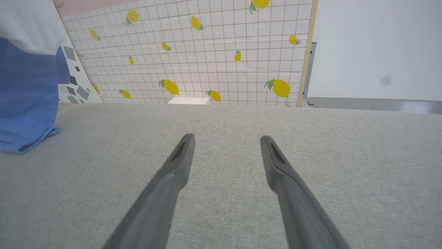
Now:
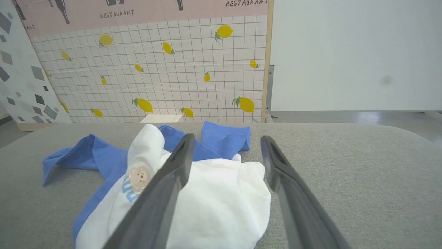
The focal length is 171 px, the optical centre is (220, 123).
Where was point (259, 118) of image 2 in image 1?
[294, 104]
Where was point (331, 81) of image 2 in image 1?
[385, 63]
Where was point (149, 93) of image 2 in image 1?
[175, 74]
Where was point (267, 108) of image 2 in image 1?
[303, 93]
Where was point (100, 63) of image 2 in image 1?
[127, 42]
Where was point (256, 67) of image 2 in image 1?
[296, 44]
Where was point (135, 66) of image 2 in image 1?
[162, 45]
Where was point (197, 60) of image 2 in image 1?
[228, 37]
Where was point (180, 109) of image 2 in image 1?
[207, 92]
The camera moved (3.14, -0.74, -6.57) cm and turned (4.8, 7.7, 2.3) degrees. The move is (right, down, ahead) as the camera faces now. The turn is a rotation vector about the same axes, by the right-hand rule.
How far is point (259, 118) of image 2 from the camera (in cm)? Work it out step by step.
In image 1: (294, 104)
Lens distortion: small
Without the rotation = (294, 104) rotated by (-4.8, -7.7, -2.3) degrees = (267, 117)
Shift in x = 267 - 259 = 8 px, too small to triangulate
Estimated depth ≈ 96.5 cm
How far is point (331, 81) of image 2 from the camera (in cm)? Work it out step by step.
In image 1: (385, 63)
Lens distortion: too large to triangulate
Estimated depth ≈ 100.1 cm
